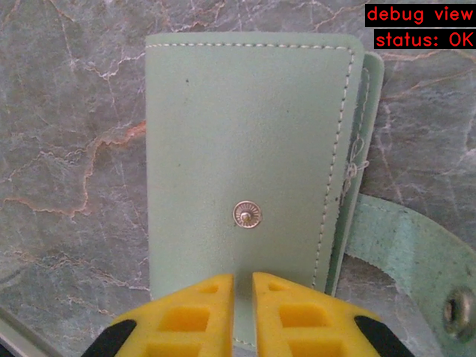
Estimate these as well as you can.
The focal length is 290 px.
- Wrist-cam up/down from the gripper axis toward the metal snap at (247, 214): Up
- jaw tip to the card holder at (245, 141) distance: 1.8 in
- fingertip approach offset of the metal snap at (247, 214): 0.3 in
